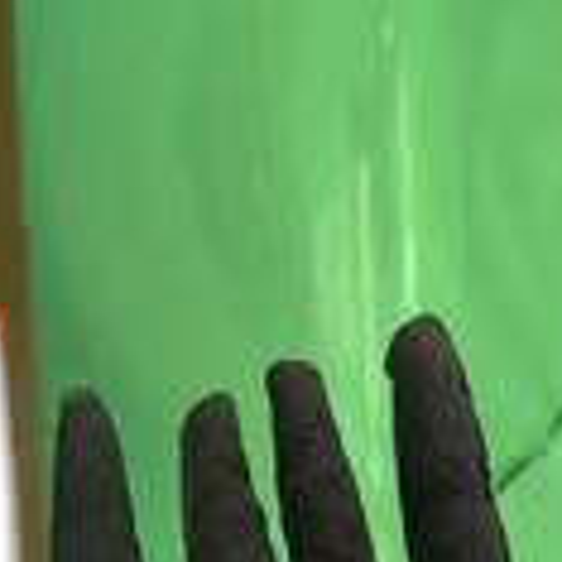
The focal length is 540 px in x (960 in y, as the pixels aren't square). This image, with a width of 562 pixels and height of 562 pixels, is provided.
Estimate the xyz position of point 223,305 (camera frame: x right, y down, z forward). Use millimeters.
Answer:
(-129, 33, 1260)

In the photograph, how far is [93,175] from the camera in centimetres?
123.8

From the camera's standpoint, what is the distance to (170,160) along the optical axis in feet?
4.111

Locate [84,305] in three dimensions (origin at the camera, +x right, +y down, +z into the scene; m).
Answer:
(-0.432, 0.033, 1.234)

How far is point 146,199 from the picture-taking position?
1248mm

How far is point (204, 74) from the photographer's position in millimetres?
1262

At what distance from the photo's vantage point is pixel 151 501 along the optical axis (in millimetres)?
1242

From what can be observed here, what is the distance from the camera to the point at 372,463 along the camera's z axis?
129.2 cm

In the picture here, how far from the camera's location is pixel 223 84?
126.7 centimetres

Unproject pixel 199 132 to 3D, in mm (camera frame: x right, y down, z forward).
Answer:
(-180, -185, 1260)

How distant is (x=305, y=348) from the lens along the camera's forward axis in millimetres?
1277

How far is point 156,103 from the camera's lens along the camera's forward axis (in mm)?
1251

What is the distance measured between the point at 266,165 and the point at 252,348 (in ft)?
0.783
